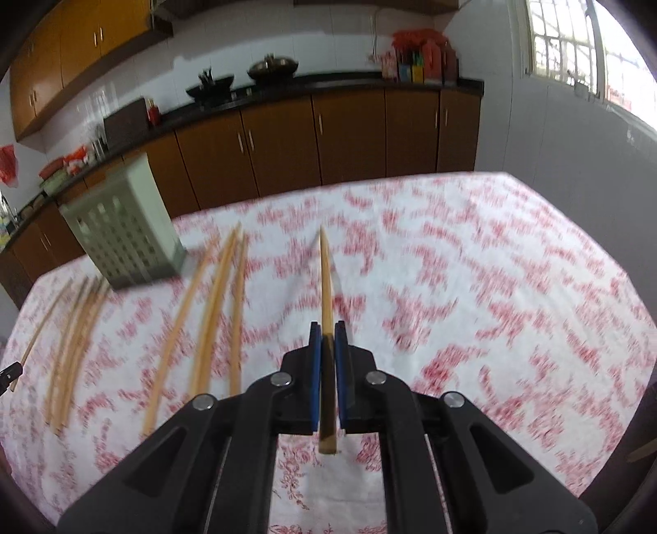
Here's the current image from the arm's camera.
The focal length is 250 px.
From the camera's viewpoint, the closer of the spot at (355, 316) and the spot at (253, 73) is the spot at (355, 316).
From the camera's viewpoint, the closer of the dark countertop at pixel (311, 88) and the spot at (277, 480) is the spot at (277, 480).
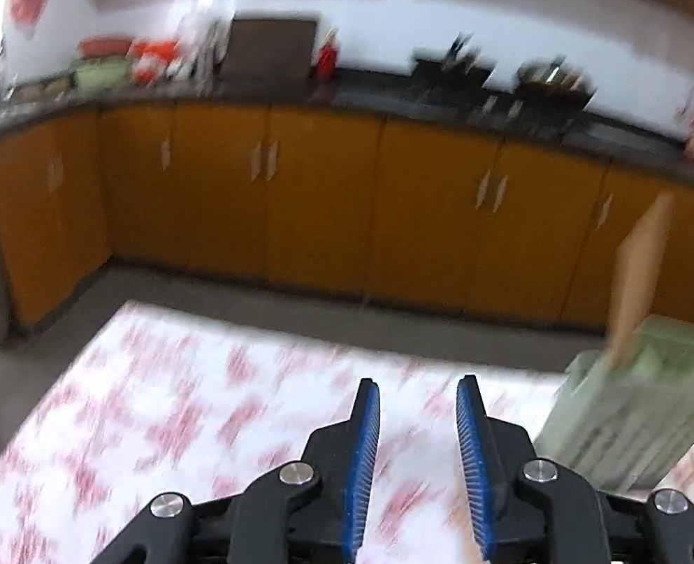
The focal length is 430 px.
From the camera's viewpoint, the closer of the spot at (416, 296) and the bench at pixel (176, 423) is the bench at pixel (176, 423).
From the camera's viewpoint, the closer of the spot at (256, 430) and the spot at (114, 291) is the spot at (256, 430).
